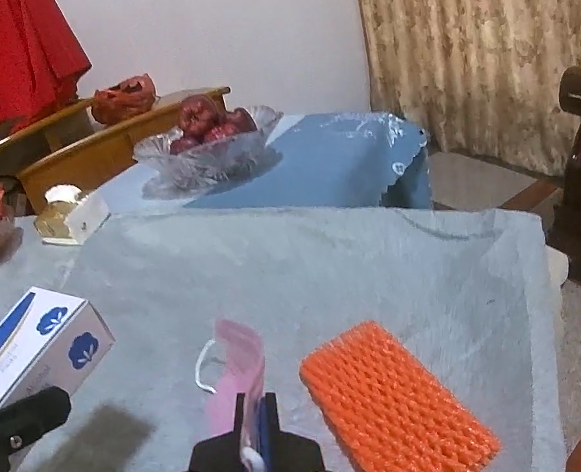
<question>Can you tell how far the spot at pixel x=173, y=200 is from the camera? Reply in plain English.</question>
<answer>From the viewpoint of this photo, the spot at pixel x=173, y=200 is 61.6 centimeters away.</answer>
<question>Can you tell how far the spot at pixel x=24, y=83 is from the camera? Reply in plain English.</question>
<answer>From the viewpoint of this photo, the spot at pixel x=24, y=83 is 100.1 centimeters away.</answer>
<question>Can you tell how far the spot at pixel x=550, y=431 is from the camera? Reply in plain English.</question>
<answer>From the viewpoint of this photo, the spot at pixel x=550, y=431 is 16.5 centimeters away.</answer>
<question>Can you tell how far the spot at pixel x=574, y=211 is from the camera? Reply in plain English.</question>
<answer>From the viewpoint of this photo, the spot at pixel x=574, y=211 is 93.2 centimeters away.</answer>
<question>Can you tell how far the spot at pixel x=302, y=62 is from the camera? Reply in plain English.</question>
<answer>From the viewpoint of this photo, the spot at pixel x=302, y=62 is 204.8 centimeters away.</answer>
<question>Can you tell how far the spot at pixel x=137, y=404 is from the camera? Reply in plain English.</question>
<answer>From the viewpoint of this photo, the spot at pixel x=137, y=404 is 26.0 centimeters away.</answer>
